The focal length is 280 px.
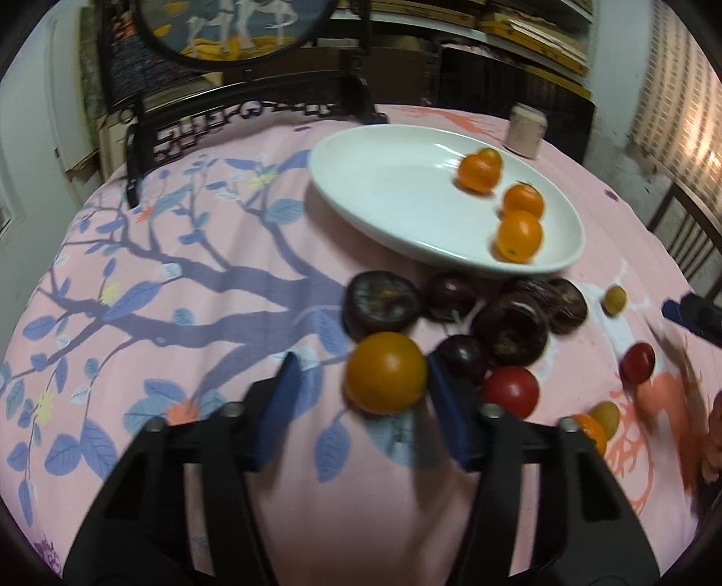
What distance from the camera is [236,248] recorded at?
0.604 feet

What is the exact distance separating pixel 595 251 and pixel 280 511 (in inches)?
13.52

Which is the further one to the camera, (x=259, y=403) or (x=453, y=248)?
(x=453, y=248)

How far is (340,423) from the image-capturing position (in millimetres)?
114

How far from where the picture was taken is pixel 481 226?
21.2 cm

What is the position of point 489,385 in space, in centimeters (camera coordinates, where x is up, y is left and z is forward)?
(-4.4, -5.7, 10.8)

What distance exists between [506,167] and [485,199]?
83mm

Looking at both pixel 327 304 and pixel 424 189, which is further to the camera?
pixel 424 189

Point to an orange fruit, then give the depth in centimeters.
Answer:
[386,372], 10.3 centimeters

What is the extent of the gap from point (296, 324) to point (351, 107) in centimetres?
41.2

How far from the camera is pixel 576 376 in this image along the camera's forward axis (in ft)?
0.425

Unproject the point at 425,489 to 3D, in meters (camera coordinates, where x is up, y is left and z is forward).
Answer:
(-0.089, -0.028, 0.094)

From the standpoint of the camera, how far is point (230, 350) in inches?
5.19

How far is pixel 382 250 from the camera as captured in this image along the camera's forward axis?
0.619 ft

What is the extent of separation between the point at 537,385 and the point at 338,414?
0.309 ft

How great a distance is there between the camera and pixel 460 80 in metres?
1.958

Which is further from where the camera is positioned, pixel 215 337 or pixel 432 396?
pixel 215 337

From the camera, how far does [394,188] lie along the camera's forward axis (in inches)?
9.47
